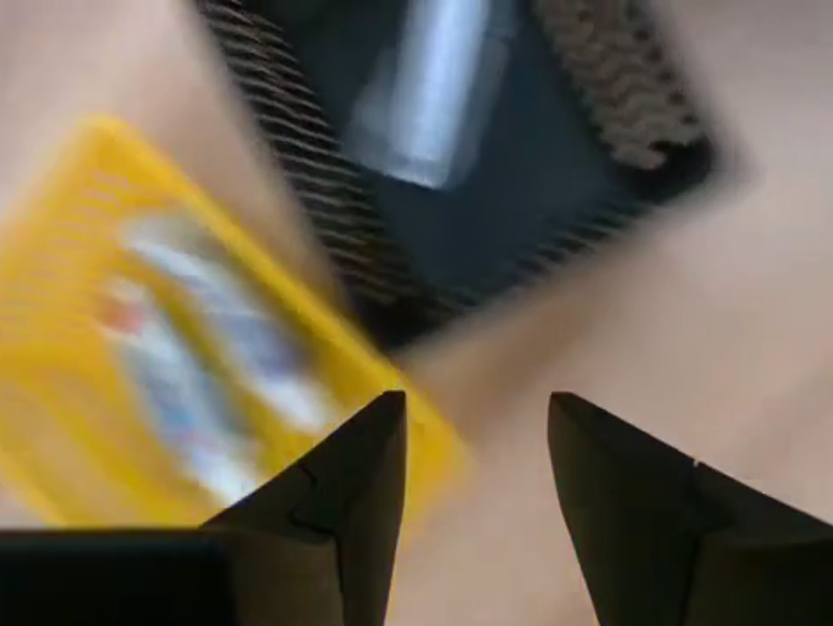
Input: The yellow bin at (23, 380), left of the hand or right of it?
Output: The answer is left.
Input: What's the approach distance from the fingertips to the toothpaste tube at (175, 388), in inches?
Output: About 3 inches along the axis.
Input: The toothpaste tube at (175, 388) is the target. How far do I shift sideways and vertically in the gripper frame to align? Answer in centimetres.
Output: It's 10 centimetres left and 4 centimetres down in the gripper's frame.
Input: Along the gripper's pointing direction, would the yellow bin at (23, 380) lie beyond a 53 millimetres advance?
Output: Yes
